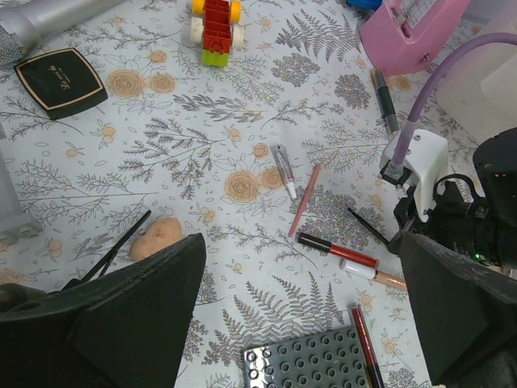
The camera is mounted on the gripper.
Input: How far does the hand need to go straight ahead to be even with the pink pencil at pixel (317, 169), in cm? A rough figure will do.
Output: 23 cm
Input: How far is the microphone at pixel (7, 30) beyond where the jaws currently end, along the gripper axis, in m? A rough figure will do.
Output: 0.26 m
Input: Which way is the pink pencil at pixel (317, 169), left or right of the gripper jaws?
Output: right
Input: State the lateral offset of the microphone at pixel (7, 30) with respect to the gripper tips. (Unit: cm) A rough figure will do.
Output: left 29 cm
